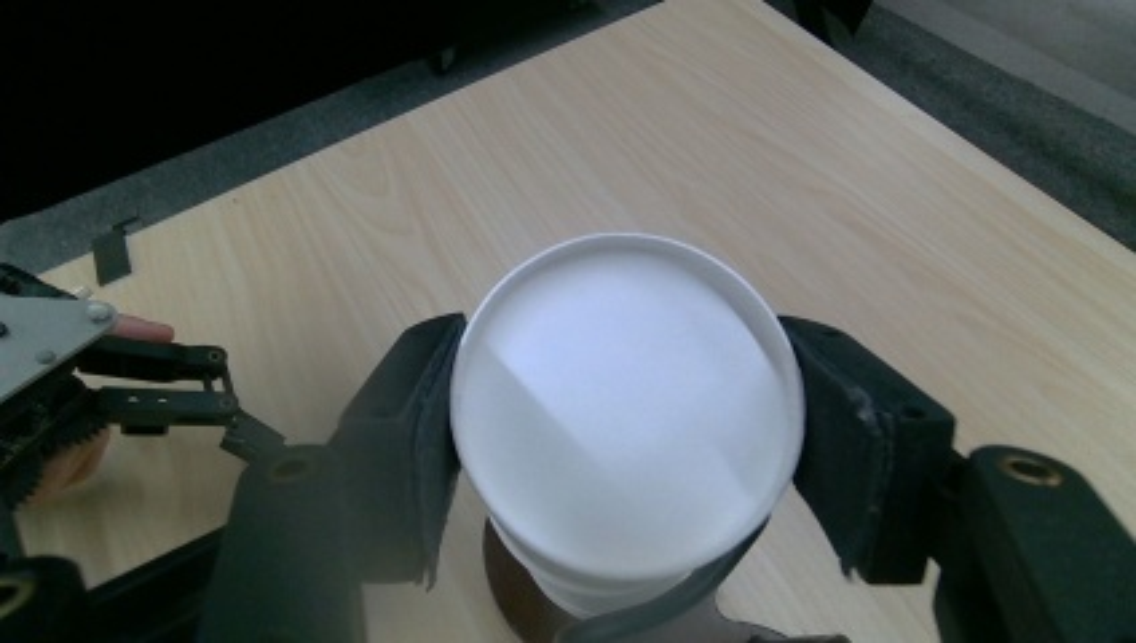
Ignore everything else; how wide is the white paper cup? The true width of the white paper cup is 50 millimeters.
